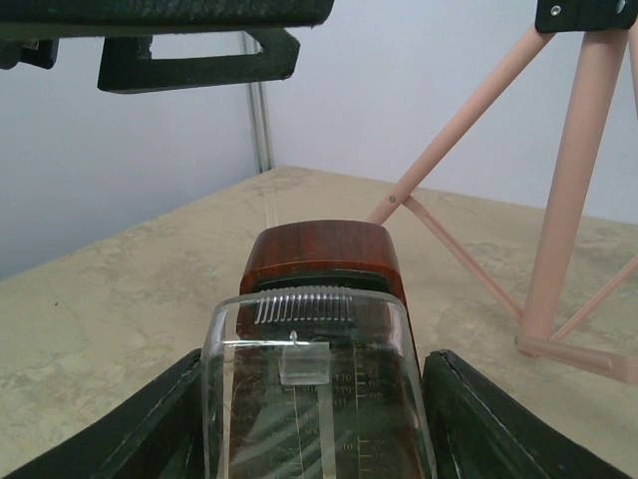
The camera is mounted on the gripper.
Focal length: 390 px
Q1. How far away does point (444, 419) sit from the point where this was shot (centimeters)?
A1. approximately 8.2 cm

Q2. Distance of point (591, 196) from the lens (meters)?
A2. approximately 0.530 m

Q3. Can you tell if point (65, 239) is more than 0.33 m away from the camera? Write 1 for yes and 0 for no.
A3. 1

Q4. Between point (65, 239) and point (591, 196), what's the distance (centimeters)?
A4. approximately 75.3 cm

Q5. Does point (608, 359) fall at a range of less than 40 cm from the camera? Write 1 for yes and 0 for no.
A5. 1

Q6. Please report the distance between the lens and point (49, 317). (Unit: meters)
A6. approximately 0.409 m

